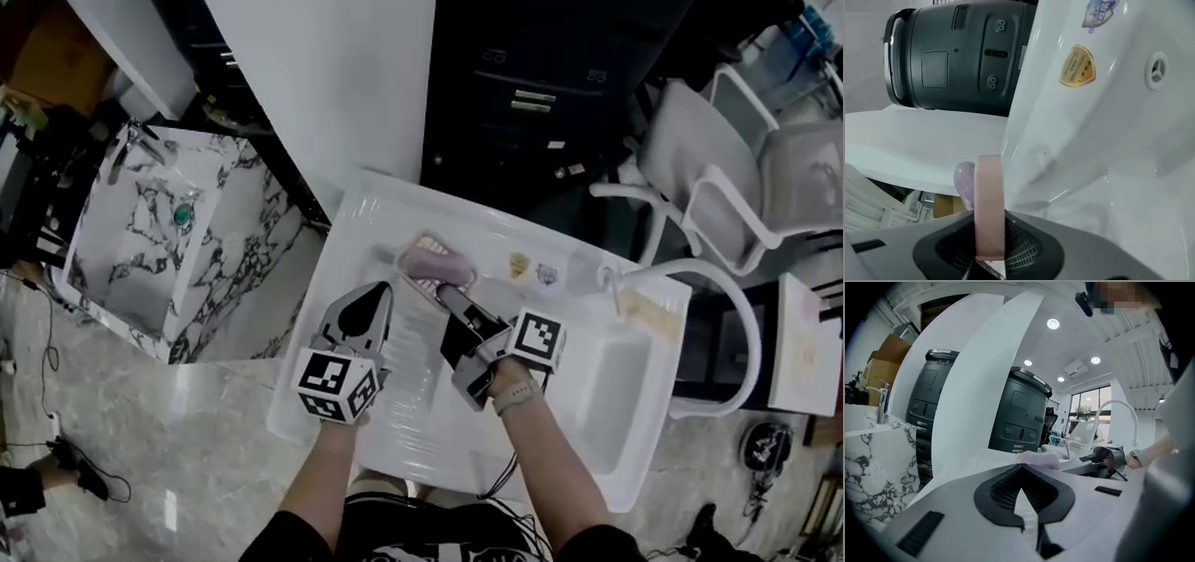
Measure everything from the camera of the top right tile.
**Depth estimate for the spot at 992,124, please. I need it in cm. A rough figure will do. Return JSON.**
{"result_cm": 44}

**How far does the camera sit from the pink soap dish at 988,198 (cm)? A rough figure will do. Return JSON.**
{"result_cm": 8}

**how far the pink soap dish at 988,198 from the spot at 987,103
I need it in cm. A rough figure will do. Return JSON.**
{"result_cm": 48}

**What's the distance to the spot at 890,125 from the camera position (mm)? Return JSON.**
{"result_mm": 269}

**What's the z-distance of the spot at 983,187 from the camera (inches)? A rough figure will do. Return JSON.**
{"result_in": 3}

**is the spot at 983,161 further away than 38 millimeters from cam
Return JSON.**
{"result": true}

